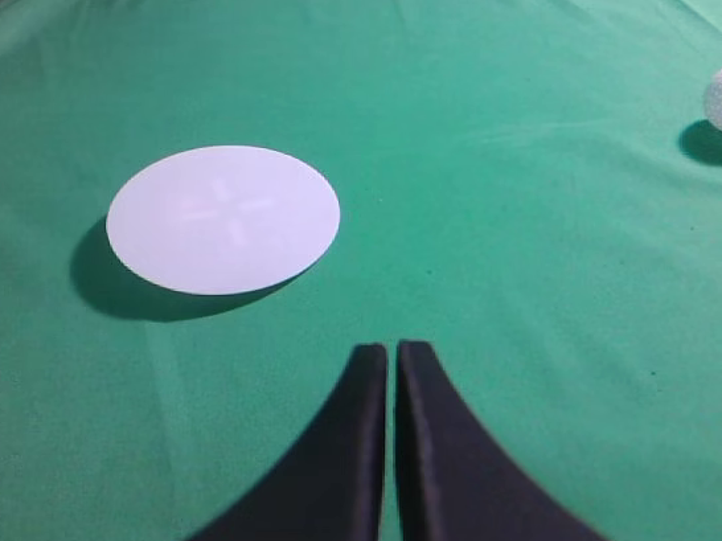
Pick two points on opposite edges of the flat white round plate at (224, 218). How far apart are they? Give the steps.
True size ≈ 11.7 cm
Edges: (106, 220), (339, 220)
Apparent size = 339 − 106 = 233 px
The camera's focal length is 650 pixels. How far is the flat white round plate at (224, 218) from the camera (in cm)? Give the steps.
Depth = focal length × true size ÷ apparent size = 650 × 11.7 ÷ 233 = 32.6 cm
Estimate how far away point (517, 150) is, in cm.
38.2
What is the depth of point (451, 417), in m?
0.090
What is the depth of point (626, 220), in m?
0.330
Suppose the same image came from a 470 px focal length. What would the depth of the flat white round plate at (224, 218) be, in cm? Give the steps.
Depth = focal length × true size ÷ apparent size = 470 × 11.7 ÷ 233 = 23.6 cm
